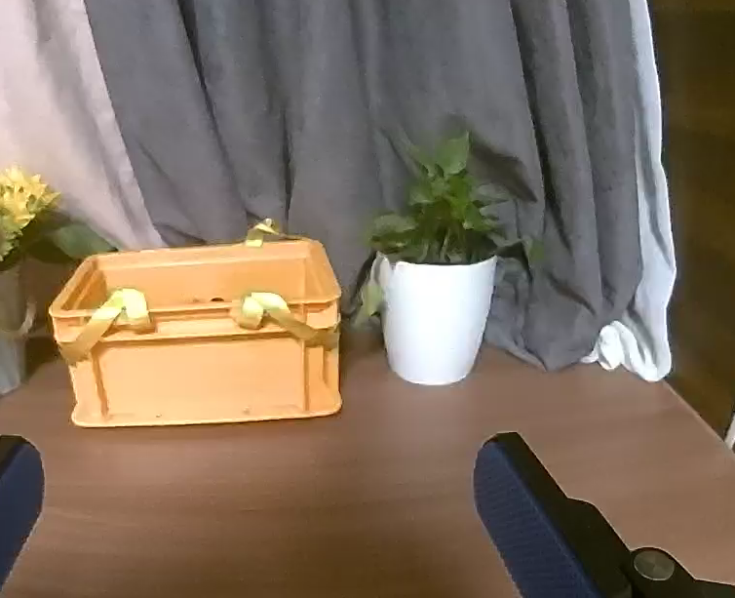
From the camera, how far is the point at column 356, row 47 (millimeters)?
680 mm

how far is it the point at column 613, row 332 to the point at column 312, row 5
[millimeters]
539 mm

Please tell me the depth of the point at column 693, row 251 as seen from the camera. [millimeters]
636 mm

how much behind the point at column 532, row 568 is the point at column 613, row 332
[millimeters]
641 mm

